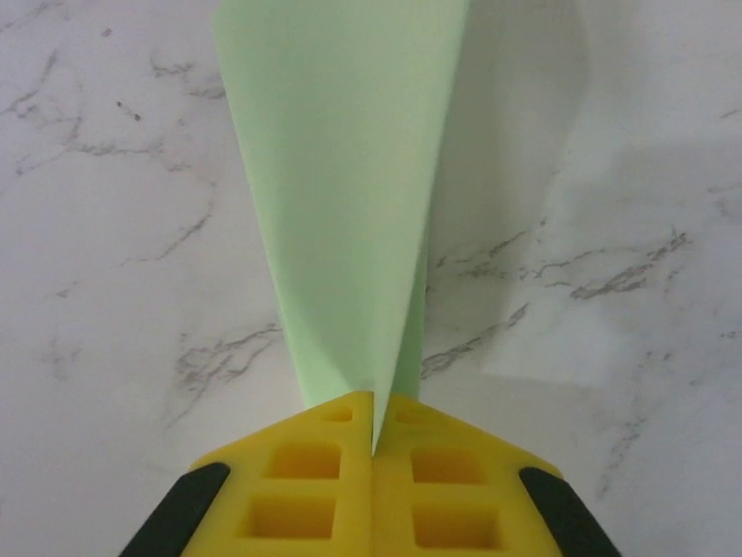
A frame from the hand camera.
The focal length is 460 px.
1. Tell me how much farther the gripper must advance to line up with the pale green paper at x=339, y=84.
7.7 cm.
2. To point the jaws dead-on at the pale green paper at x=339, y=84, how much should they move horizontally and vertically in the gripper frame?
The gripper should go 1.1 cm left and 5.6 cm up.
